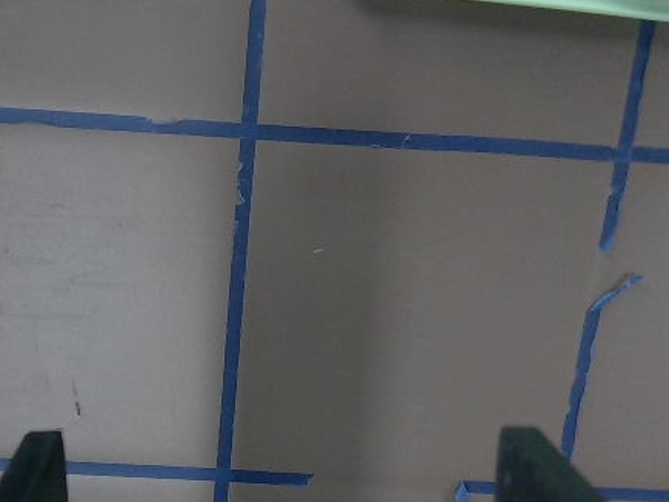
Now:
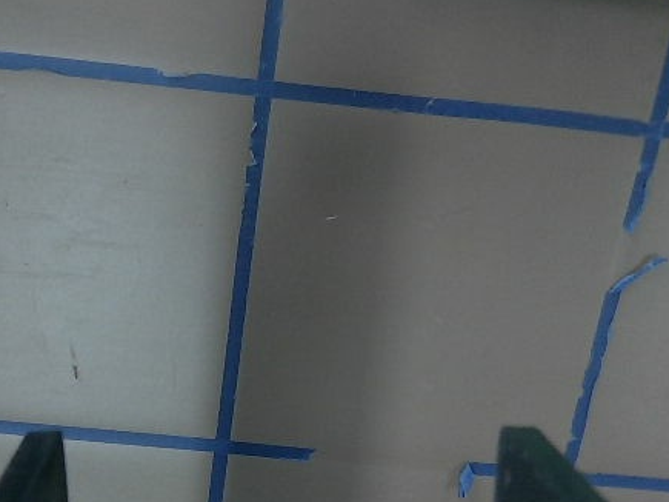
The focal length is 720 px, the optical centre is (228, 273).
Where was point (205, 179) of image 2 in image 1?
[195, 219]
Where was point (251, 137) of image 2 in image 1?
[238, 177]
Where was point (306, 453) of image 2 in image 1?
[305, 478]
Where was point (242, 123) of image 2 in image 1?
[229, 165]
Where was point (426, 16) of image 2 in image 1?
[399, 57]
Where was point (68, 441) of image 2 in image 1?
[72, 474]
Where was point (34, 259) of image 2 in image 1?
[35, 302]
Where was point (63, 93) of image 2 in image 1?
[57, 143]
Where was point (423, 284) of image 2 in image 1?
[410, 310]
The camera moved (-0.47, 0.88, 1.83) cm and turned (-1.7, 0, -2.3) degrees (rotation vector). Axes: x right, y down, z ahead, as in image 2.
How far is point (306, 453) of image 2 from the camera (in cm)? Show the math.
Match in image 1: (305, 478)
Lens distortion: small
With the camera's turn undone = (305, 478) rotated by (1.7, 0, 2.3) degrees = (297, 458)
Shift in x = 297 - 306 = -9 px, too small to triangulate
Estimated depth ≈ 49.0 cm
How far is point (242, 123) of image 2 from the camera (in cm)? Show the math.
Match in image 1: (229, 165)
Lens distortion: small
With the camera's turn undone = (229, 165) rotated by (1.7, 0, 2.3) degrees = (234, 143)
Shift in y = 143 - 123 = 20 px
Pixels from centre = 143 - 273 = -130 px
Depth = (focal length · move down - pixels from centre · move ahead) / shift = (720 · 0.88 - (-130) · 1.83) / 20 = (633.6 - (-237.9)) / 20 = 871.5 / 20 = 43.6 cm
